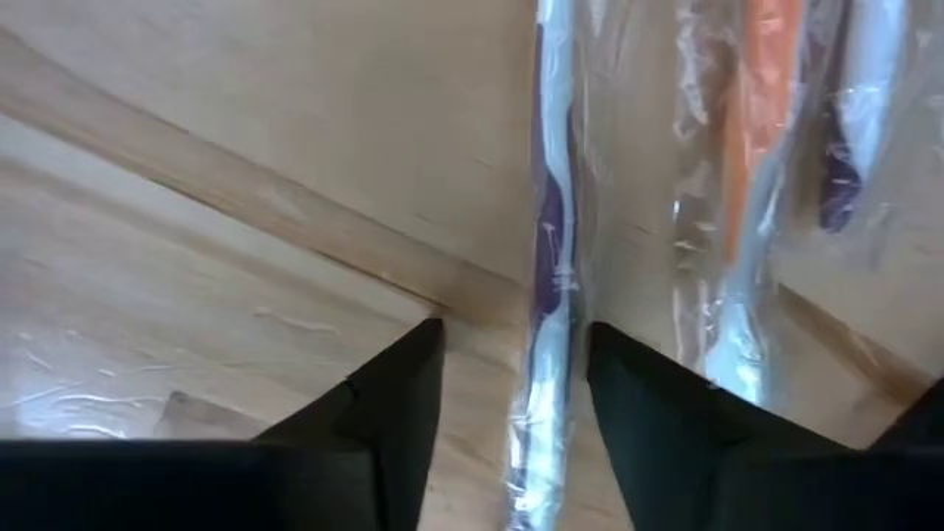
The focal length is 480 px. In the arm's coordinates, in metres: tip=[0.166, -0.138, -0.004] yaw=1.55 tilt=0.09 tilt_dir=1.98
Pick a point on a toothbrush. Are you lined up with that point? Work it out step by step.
Toothbrush: at (542, 403)
Where the gripper would land: (519, 353)
Offset right in the image ~ 0.005 m
Offset up in the image ~ -0.012 m
Image right, in the arm's axes = (cos(yaw), sin(yaw)) = (cos(1.55), sin(1.55)) = (0.021, 1.000)
Image up, in the arm's axes = (-sin(yaw), cos(yaw)) = (-1.000, 0.021)
Move = offset right * image right + offset up * image up = 0.005 * (0.021, 1.000) + (-0.012) * (-1.000, 0.021) = (0.012, 0.005) m
Target = tip + move = (0.166, -0.138) + (0.012, 0.005) = (0.178, -0.133) m
Length of the move = sqrt(0.012**2 + 0.005**2) = 0.013 m
Lined up (within 0.02 m)? 0.013 < 0.02, so yes
